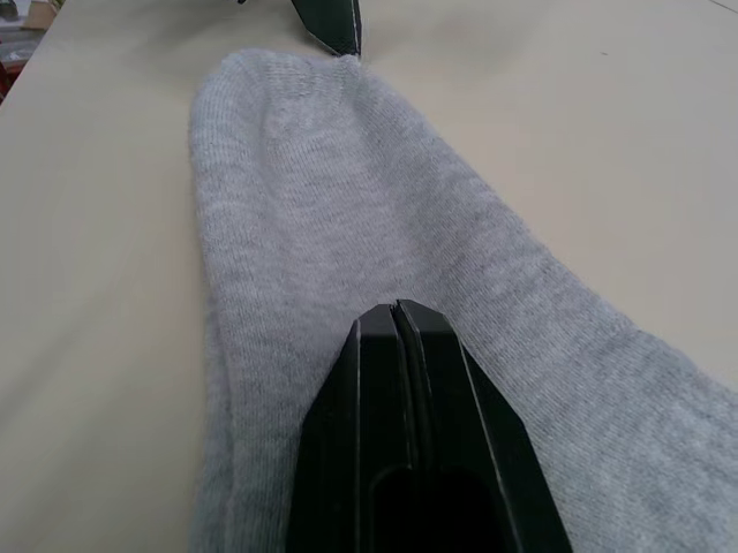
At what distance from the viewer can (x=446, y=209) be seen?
0.356ft

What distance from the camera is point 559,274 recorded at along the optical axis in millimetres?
91

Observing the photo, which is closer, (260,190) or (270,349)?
(270,349)

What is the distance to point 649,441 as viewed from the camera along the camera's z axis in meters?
0.07

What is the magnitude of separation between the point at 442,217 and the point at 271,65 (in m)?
0.08

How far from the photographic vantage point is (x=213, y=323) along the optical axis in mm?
92

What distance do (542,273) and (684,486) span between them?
42mm

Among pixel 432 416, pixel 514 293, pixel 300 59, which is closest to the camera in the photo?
pixel 432 416

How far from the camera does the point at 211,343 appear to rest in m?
0.09

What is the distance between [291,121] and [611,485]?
0.12 m

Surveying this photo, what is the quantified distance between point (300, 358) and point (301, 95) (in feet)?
0.30

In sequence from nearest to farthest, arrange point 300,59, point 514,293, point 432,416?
1. point 432,416
2. point 514,293
3. point 300,59

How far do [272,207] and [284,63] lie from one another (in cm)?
5.9

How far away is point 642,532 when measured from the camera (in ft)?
0.21

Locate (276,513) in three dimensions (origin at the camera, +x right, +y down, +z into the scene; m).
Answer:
(-0.013, 0.034, 0.064)

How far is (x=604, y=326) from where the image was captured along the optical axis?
0.271ft

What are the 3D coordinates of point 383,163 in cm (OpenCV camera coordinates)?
(0.4, -3.0, 12.5)

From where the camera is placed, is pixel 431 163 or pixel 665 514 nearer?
pixel 665 514

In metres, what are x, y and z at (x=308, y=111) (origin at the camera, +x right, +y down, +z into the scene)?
(-0.019, -0.050, 0.139)

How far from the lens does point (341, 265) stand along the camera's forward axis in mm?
107

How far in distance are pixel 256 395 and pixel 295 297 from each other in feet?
0.08

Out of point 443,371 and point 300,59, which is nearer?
point 443,371

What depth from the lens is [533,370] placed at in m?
0.08
